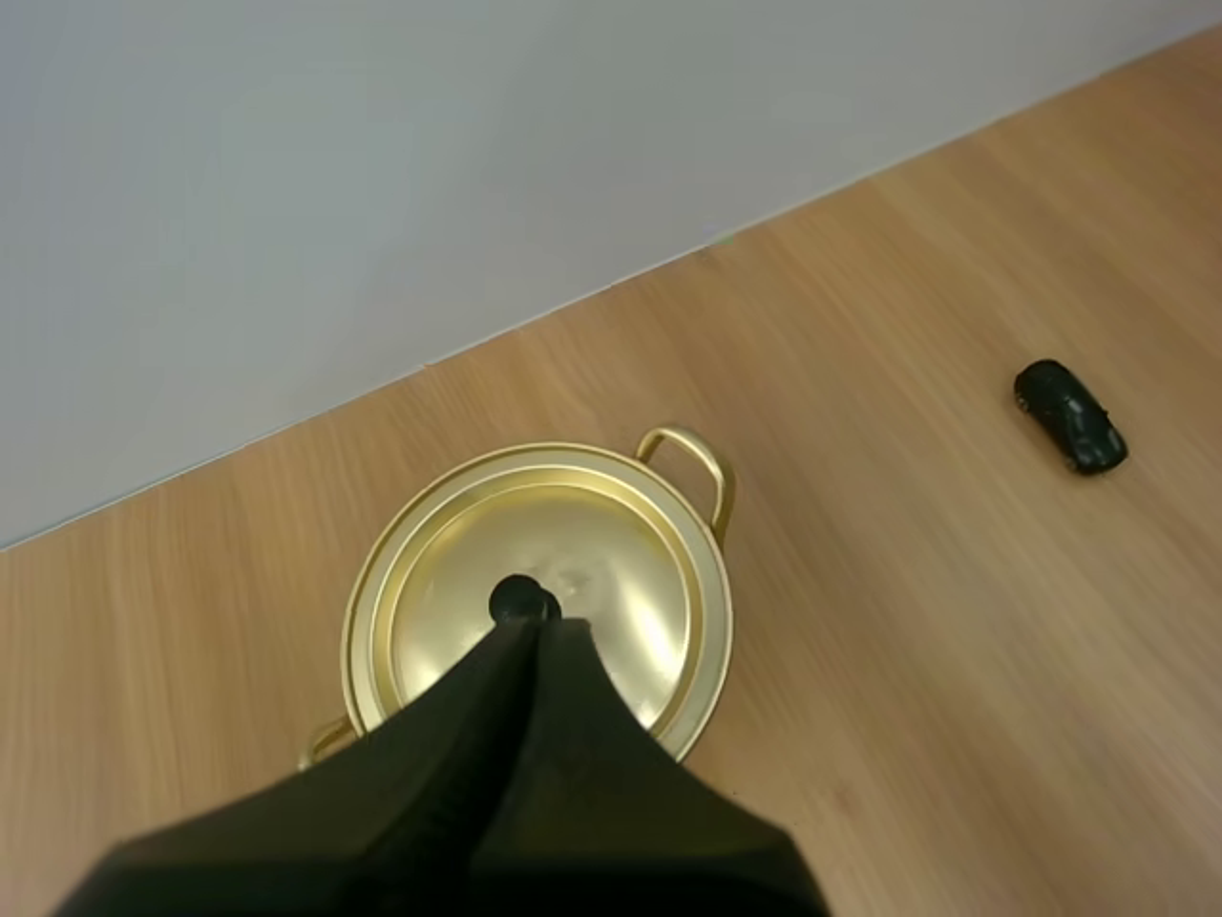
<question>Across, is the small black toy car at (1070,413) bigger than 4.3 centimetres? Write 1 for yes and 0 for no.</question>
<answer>0</answer>
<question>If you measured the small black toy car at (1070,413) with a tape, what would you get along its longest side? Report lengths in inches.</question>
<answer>~2.7 inches</answer>
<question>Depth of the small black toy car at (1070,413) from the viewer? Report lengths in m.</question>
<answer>~0.382 metres</answer>
